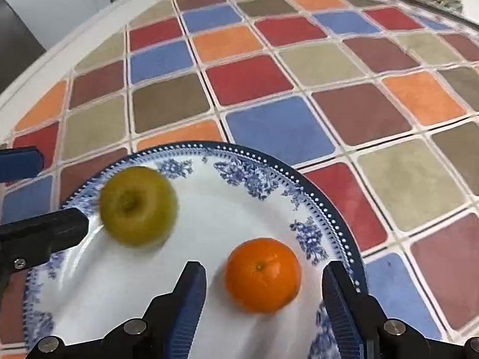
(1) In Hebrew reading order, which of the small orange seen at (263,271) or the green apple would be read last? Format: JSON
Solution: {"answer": "the green apple"}
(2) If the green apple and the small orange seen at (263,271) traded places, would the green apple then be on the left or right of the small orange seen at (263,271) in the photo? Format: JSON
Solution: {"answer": "right"}
